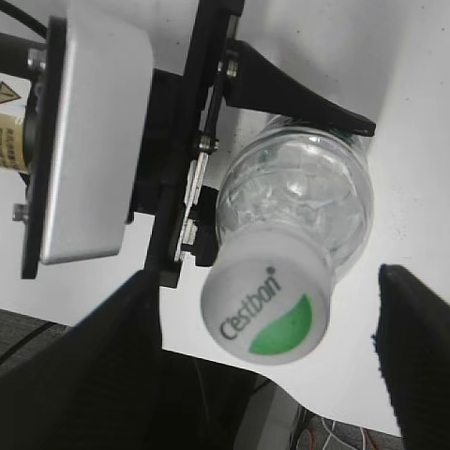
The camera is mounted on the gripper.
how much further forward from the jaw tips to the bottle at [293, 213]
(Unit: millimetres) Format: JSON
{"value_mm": 37}
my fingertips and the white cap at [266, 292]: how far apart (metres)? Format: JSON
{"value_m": 0.017}
